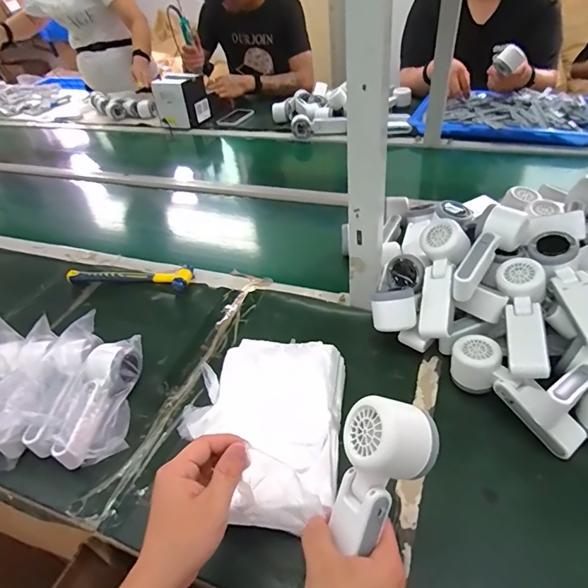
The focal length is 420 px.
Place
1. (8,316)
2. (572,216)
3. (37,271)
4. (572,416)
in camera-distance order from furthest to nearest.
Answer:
(37,271)
(8,316)
(572,216)
(572,416)

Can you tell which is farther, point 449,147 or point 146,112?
point 146,112

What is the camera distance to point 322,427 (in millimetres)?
476

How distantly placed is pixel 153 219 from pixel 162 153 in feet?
2.417

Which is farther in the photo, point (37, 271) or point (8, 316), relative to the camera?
point (37, 271)

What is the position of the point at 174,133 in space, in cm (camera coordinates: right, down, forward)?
(-40.6, -54.2, 142.2)

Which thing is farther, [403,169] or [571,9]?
[571,9]

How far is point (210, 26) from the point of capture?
164.2cm

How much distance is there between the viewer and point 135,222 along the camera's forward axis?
2188 millimetres

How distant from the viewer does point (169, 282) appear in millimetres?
766

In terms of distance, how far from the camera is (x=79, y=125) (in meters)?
1.601

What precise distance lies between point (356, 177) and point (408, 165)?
28.52 inches

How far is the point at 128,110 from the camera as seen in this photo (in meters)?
1.546

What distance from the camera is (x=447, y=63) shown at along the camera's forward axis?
1.016m

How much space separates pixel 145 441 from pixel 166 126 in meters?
1.180

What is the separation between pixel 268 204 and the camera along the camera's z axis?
2431 mm

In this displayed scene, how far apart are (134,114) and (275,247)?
3.628 ft

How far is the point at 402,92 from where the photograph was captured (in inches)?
53.20

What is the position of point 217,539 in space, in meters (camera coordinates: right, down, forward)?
(-0.061, 0.195, 0.333)

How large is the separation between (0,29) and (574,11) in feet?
8.577

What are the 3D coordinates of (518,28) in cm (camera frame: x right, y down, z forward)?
(73.6, -87.0, 137.6)

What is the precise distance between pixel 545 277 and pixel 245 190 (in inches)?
29.15

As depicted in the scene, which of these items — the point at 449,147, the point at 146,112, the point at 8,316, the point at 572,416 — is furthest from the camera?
the point at 146,112
